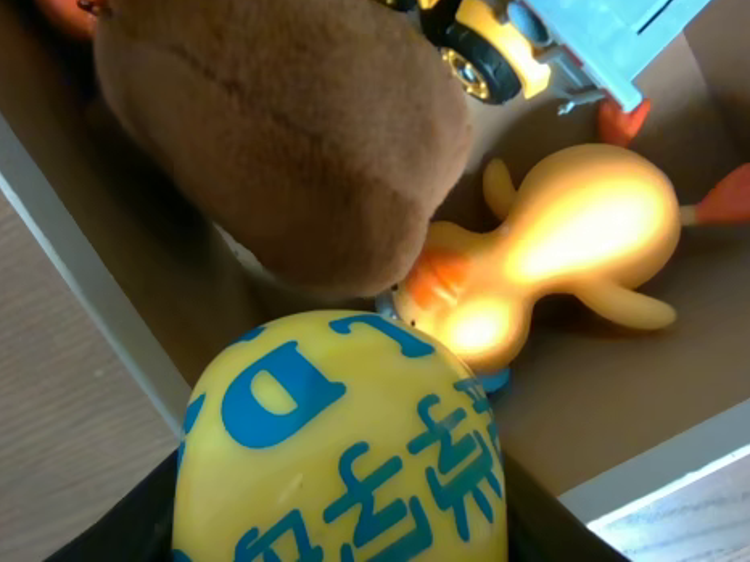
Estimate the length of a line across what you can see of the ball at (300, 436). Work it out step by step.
Physical size ≈ 4.1 cm
Edge pixels: (185, 436), (496, 436)
Size in pixels = 496 - 185 = 311 px
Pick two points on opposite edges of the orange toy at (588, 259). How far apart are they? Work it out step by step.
Physical size ≈ 5.1 cm
Edge pixels: (559, 152), (605, 318)
Size in pixels = sqrt((605 - 559)^2 + (318 - 152)^2) = 172 px
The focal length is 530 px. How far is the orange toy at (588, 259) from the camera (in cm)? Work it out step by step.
Depth = focal length * physical size / size in pixels = 530 * 5.1 / 172 = 15.7 cm
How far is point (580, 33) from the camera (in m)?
0.119
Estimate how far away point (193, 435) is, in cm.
6.9
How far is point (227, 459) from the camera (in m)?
0.063
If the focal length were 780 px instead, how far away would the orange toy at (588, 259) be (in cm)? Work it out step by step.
Depth = focal length * physical size / size in pixels = 780 * 5.1 / 172 = 23.1 cm
